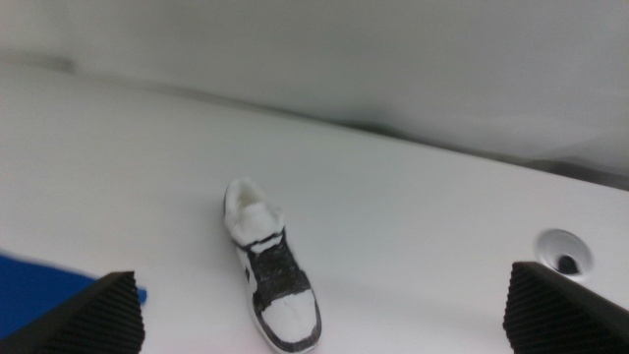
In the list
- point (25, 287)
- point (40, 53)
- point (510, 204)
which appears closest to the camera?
point (25, 287)

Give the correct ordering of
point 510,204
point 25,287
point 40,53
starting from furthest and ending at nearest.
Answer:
point 40,53 > point 510,204 > point 25,287

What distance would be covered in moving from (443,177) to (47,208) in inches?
16.37

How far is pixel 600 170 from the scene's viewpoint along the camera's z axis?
54.2 cm

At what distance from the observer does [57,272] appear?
1.326ft

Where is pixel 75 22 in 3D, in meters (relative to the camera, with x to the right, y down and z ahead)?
(-0.272, -0.175, 0.508)

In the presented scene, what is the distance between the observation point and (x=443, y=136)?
1.773 ft

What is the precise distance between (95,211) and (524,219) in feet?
1.460

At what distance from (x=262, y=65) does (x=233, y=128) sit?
8.0cm

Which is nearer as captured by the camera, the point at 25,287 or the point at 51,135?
the point at 25,287

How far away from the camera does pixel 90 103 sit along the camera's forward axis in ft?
1.733

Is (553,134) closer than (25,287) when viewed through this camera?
No

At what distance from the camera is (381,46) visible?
0.444 metres

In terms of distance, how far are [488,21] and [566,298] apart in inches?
14.24

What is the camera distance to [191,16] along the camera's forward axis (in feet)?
1.497

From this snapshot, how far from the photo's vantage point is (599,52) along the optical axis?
15.96 inches

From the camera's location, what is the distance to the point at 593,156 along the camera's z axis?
52.4cm

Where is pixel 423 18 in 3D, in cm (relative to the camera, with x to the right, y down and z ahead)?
(10.0, -14.5, 40.9)

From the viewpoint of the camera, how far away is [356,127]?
1.816ft

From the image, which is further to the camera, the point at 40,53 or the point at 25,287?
the point at 40,53

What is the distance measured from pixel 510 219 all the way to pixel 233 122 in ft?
1.077

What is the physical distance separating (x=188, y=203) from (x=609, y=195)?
46.8cm

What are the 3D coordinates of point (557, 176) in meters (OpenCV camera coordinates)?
(0.281, 0.000, 0.516)
